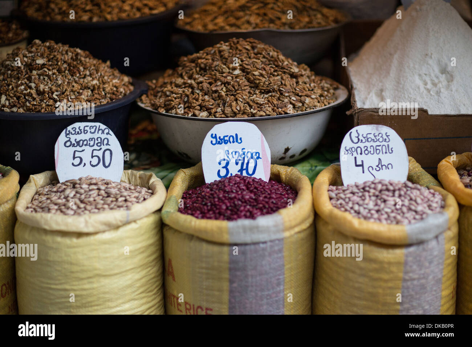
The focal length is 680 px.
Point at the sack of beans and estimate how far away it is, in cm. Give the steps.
Position in the image: (383, 246)
Edge pixels: (316, 219), (456, 274)
Apparent span = sqrt((456 - 316)^2 + (274 - 219)^2) = 150 px
Real span: about 33.2 cm
Depth = focal length * real span / apparent span = 680 * 33.2 / 150 = 150.5 cm
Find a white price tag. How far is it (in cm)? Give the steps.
Position in the image: (235, 152)
Edge pixels: (201, 151), (270, 153)
Apparent span = sqrt((270 - 201)^2 + (153 - 151)^2) = 69 px
Real span: about 16.7 cm
Depth = focal length * real span / apparent span = 680 * 16.7 / 69 = 164.6 cm
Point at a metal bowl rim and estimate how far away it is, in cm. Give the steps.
Position in the image: (336, 103)
Edge pixels: (140, 107), (348, 97)
Apparent span = sqrt((348 - 140)^2 + (107 - 97)^2) = 208 px
Real span: about 57.4 cm
Depth = focal length * real span / apparent span = 680 * 57.4 / 208 = 187.7 cm
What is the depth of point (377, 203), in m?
1.50
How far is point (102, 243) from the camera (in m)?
1.49
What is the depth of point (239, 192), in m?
1.53
